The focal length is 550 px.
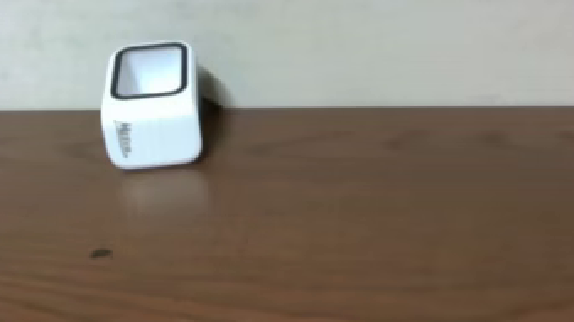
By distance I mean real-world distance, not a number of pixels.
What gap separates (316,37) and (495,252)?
308 millimetres

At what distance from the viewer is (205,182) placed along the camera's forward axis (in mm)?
491

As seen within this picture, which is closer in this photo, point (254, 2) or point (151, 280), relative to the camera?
point (151, 280)

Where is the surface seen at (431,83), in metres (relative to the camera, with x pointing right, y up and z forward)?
(0.156, 0.083, 0.591)

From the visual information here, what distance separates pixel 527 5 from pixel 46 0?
507mm

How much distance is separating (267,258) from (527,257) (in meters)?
0.18

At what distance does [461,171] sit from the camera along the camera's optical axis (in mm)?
476

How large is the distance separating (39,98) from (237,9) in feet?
0.91

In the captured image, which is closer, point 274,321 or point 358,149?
point 274,321

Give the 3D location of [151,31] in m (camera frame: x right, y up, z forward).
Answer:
(-0.149, 0.142, 0.612)

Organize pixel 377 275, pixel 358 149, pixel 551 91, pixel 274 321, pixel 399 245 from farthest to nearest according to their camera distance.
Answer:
pixel 551 91, pixel 358 149, pixel 399 245, pixel 377 275, pixel 274 321

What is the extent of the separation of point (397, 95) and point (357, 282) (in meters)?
0.30

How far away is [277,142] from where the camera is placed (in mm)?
553

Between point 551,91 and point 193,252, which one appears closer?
point 193,252

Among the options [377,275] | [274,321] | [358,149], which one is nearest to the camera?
[274,321]

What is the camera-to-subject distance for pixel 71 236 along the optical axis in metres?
0.43

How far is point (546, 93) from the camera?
577 mm

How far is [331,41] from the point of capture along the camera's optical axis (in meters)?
0.59

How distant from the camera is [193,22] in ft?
1.97

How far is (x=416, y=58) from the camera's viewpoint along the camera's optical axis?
0.58 metres

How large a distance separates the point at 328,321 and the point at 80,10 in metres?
0.46

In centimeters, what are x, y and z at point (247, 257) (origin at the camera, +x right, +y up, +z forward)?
(-2.8, -6.9, 39.2)

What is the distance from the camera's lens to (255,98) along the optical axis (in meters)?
0.63
